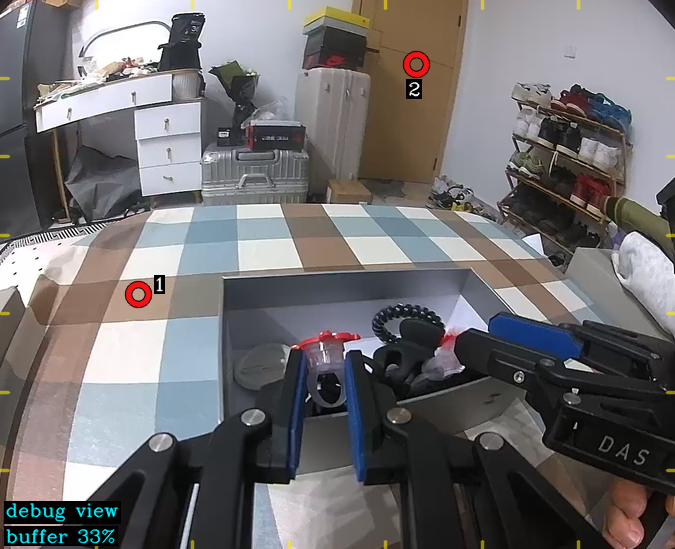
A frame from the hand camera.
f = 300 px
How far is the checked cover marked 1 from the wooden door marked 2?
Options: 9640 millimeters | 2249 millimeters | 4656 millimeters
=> 2249 millimeters
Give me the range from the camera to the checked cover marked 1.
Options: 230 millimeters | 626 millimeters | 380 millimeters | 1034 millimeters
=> 230 millimeters
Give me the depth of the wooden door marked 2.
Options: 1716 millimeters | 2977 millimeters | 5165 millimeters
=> 1716 millimeters
